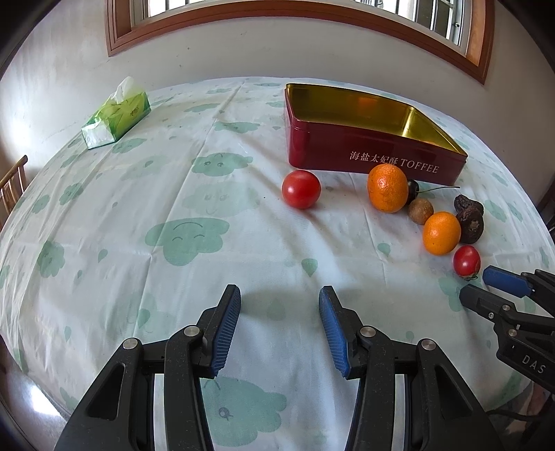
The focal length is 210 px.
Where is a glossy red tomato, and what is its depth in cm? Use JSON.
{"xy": [301, 188], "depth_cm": 15.7}
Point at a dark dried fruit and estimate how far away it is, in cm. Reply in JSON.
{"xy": [461, 202], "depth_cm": 16.6}
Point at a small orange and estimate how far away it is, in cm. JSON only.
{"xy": [442, 227], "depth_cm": 13.1}
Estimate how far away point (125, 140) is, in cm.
26.6
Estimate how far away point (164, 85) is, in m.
0.572
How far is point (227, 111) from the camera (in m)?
0.308
